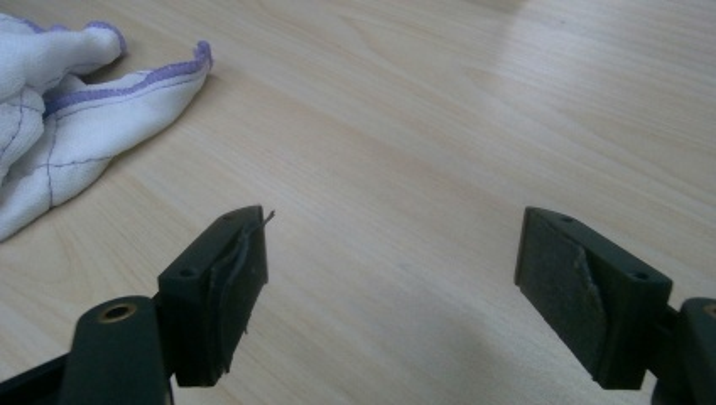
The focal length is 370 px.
What's the range from the camera to the spot at pixel <316, 120>? I need it in centimetres. -> 18
What's the range from the camera to the cloth at pixel <59, 118>? I need it in centimetres. -> 18
What's the range from the camera to the spot at pixel <664, 73>? I need it in centimetres. -> 19
